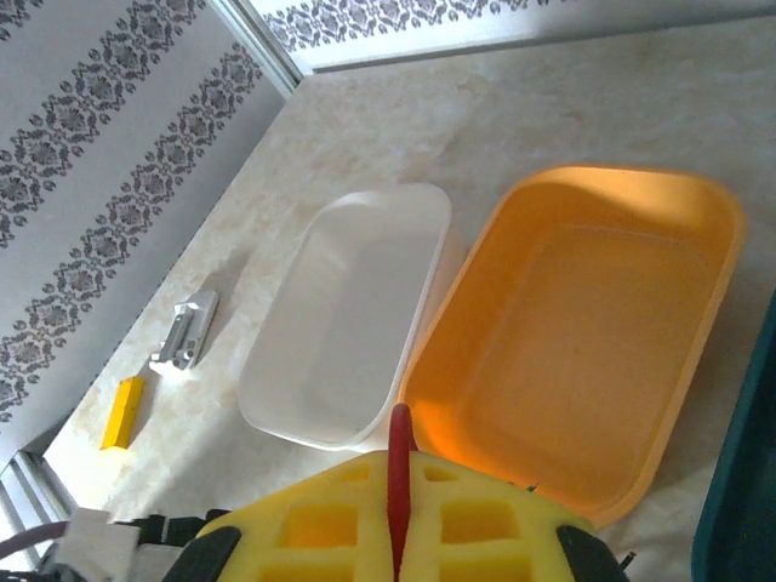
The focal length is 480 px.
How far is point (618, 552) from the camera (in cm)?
28.2
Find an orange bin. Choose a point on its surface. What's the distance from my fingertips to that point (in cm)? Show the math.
Where the fingertips would meet: pixel (391, 476), depth ≈ 9.3 cm
Orange bin: pixel (548, 378), depth ≈ 35.1 cm
Forward = object depth − fingertip depth = 35.1 − 9.3 = 25.8 cm
Right of the fingertips ≈ 11.8 cm
Down from the fingertips ≈ 2.6 cm
Total distance = √(forward² + right² + down²) = √(25.8² + 11.8² + 2.6²) = 28.5 cm
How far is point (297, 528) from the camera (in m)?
0.071
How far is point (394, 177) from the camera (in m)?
0.561
